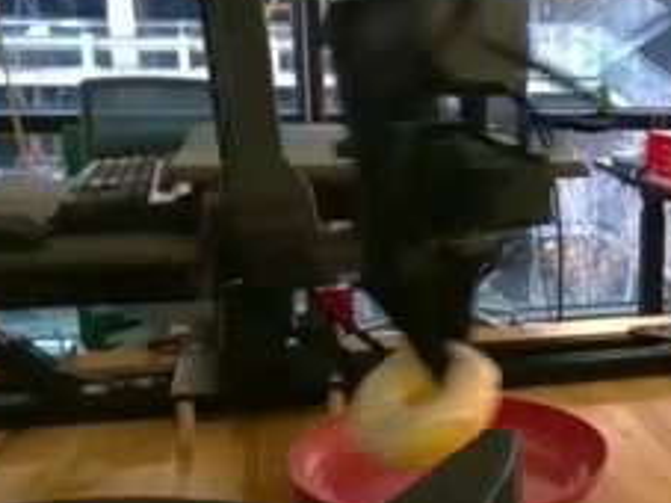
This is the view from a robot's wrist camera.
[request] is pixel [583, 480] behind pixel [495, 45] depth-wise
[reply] yes
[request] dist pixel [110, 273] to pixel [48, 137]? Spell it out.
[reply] two hundred twenty-eight centimetres
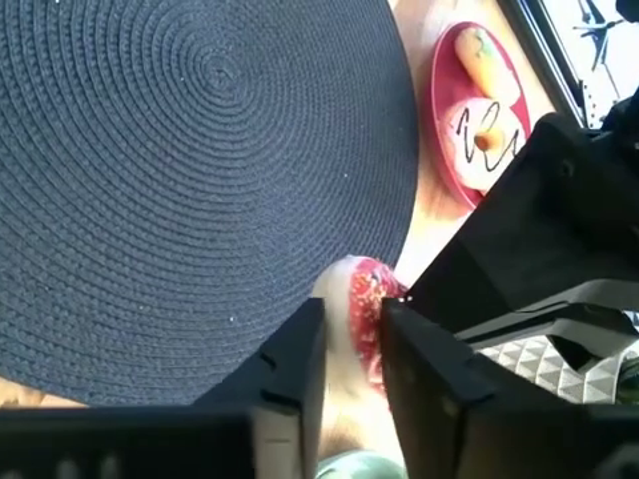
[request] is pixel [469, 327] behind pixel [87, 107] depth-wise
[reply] no
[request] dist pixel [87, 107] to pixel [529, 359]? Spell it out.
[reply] thirty-seven centimetres
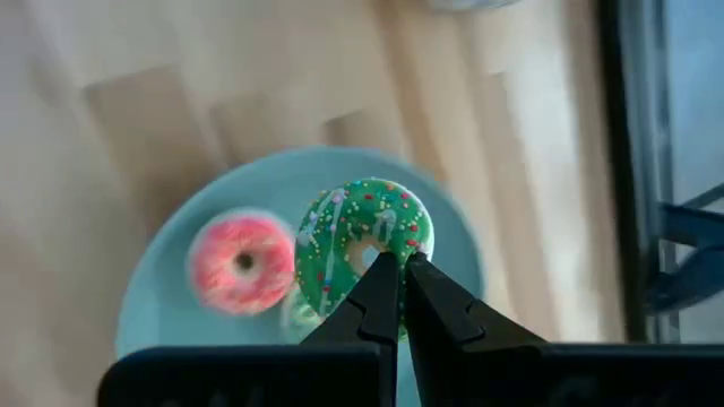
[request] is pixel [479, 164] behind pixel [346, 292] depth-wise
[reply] yes
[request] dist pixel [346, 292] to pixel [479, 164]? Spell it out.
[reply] fourteen centimetres
